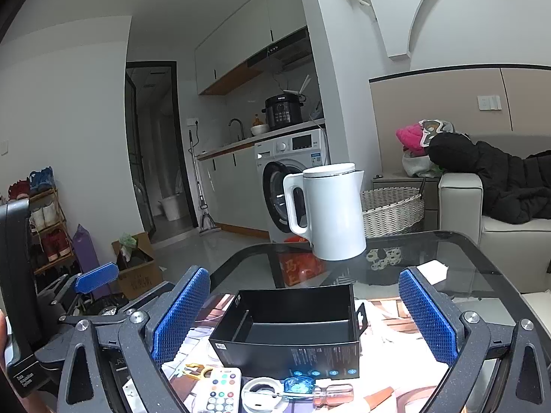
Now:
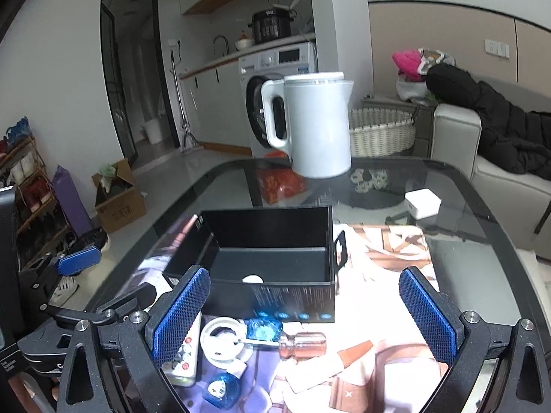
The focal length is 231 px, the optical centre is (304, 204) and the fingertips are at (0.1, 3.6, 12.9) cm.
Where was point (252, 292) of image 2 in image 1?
[291, 353]
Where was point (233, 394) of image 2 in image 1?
out of view
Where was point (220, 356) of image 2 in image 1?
[260, 407]
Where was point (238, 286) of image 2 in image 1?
[275, 349]
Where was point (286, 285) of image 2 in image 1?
[318, 346]
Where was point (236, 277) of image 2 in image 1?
[271, 342]
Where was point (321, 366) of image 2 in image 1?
[349, 410]
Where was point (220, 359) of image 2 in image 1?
[260, 409]
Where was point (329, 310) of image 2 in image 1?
[354, 366]
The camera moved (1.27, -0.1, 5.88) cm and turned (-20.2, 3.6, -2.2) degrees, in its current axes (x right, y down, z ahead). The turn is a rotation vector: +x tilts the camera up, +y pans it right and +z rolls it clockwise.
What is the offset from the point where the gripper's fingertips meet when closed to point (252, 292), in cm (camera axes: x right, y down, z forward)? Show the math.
In image 1: (291, 353)
Lens distortion: too large to triangulate
Depth by eye ≈ 19.2 cm
Right of the camera ≈ -4.6 cm
Down from the camera ≈ 7.9 cm
Offset = (right, down, depth) − fingertips = (-4.6, 7.9, 19.2) − (0.1, 3.6, 12.9) = (-4.7, 4.3, 6.3) cm
Between the fingers? no
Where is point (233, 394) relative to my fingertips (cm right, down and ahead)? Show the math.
In image 1: out of view, so can't triangulate
Depth by eye ≈ 14.5 cm
Right of the camera ≈ -6.3 cm
Down from the camera ≈ 16.9 cm
Offset = (right, down, depth) − fingertips = (-6.3, 16.9, 14.5) − (0.1, 3.6, 12.9) = (-6.4, 13.3, 1.6) cm
Between the fingers? no
